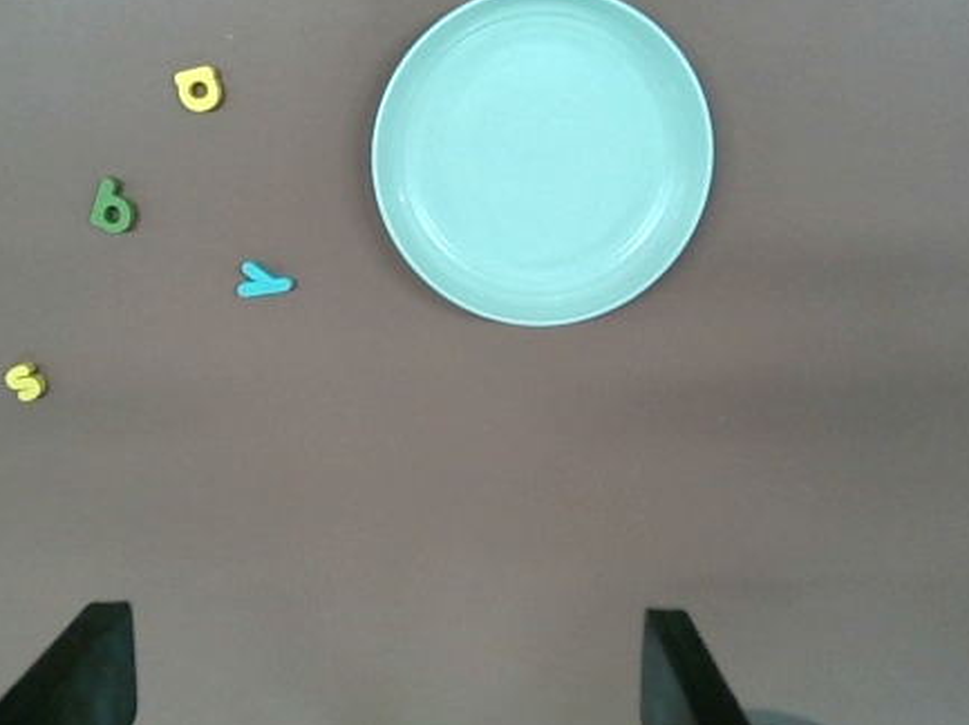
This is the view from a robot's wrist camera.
Prompt: What's the distance from the claw tips to the green plate at (544,119)? Round it.
Response: The gap between the jaw tips and the green plate at (544,119) is about 40 centimetres.

